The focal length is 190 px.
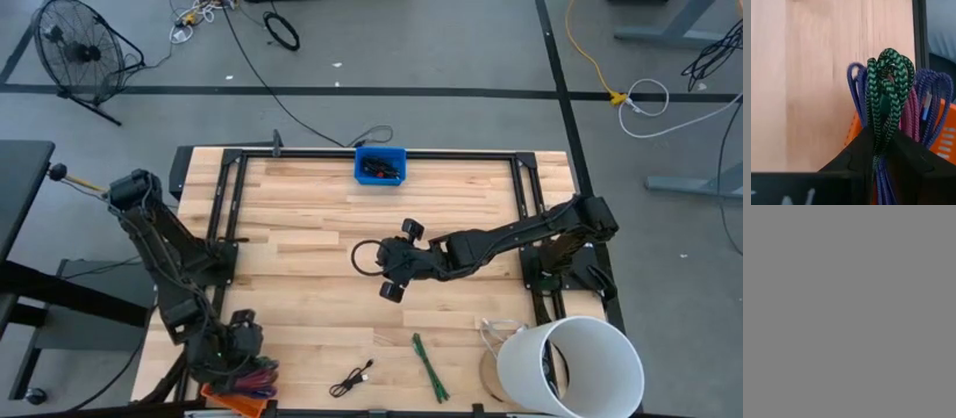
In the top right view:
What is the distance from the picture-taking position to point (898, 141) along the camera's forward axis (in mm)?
83

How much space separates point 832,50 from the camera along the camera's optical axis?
0.688 ft

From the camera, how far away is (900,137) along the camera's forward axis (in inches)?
3.43

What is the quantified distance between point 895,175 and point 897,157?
11 mm

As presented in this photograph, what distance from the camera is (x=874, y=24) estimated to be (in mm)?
228

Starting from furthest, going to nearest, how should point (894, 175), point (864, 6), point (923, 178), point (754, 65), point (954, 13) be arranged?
point (954, 13) > point (864, 6) > point (754, 65) > point (894, 175) > point (923, 178)

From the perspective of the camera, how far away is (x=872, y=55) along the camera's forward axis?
22.4cm

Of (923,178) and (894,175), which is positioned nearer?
(923,178)

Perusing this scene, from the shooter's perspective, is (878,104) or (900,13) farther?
(900,13)

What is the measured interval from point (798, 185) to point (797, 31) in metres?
0.192

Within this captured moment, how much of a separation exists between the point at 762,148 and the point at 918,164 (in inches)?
6.46

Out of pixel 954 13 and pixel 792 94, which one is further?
pixel 954 13

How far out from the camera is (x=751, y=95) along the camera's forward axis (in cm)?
18.4

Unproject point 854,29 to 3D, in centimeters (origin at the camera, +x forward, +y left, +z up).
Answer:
(21.9, -0.2, 8.5)

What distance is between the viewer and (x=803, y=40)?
0.201 m

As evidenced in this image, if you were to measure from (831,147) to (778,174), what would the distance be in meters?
0.171

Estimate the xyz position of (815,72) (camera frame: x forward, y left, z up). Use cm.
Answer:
(20.3, 4.0, 3.2)

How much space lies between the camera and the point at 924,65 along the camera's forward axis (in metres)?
0.245

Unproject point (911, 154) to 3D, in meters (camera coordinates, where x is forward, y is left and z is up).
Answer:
(0.070, -0.022, -0.020)

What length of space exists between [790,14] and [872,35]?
3.64 inches

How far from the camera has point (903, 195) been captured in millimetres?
77

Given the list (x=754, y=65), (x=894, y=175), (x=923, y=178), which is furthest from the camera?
(x=754, y=65)

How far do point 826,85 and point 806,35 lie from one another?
0.182ft
